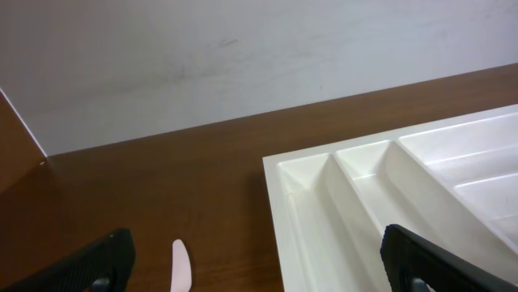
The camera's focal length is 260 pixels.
Left/right direction to push the tray at (423,177) to the pale plastic knife at (180,276): left.
The answer for where the pale plastic knife at (180,276) is vertically in the image relative to the tray at (423,177) is down.
